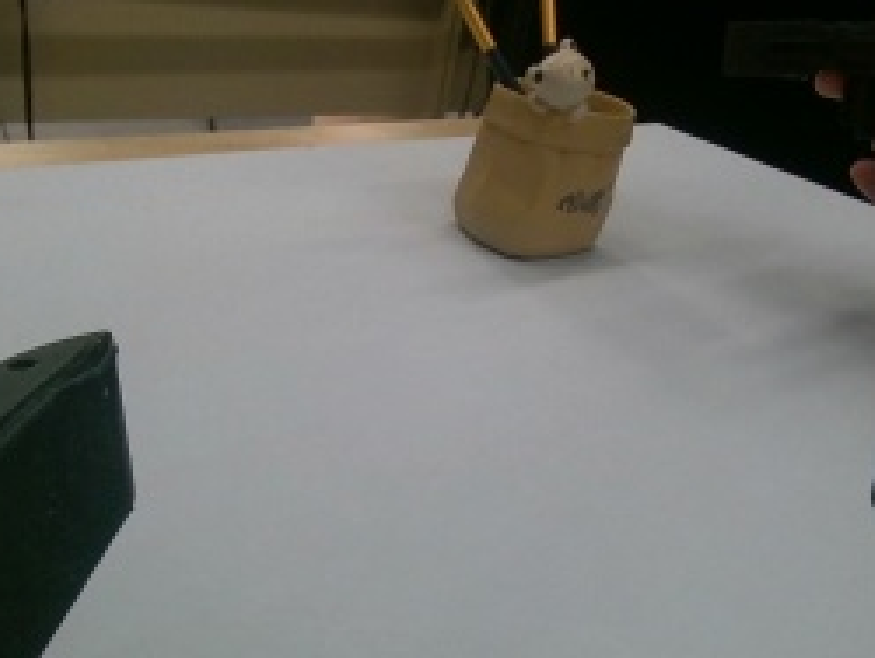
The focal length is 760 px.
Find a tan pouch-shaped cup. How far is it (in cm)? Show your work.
Pixel: (533, 194)
Opposite edges: (473, 146), (613, 193)
Apparent size = sqrt((613 - 473)**2 + (193 - 146)**2) = 148 px
Actual size ~ 7.6 cm
Depth = focal length * actual size / apparent size = 760 * 7.6 / 148 = 39.0 cm
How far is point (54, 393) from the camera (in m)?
0.079
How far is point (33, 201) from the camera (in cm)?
35.7
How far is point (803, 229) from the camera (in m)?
0.516
